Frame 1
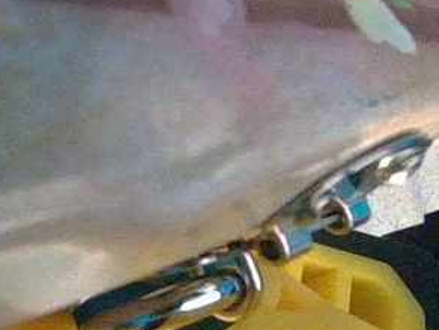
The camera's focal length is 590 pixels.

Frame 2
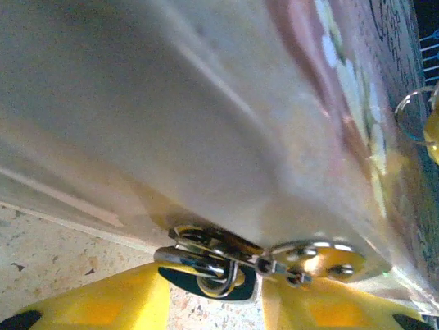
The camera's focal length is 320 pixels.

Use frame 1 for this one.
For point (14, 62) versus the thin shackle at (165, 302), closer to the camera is point (14, 62).
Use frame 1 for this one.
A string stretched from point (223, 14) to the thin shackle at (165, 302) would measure 1.4 inches.
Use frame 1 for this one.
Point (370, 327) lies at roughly 3.1 inches from the camera.
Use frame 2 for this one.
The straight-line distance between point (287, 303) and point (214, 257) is 0.7 inches.
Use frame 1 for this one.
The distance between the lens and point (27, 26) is 1.9 inches.
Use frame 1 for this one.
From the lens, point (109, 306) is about 2.9 inches away.
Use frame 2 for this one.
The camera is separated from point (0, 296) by 3.2 inches.
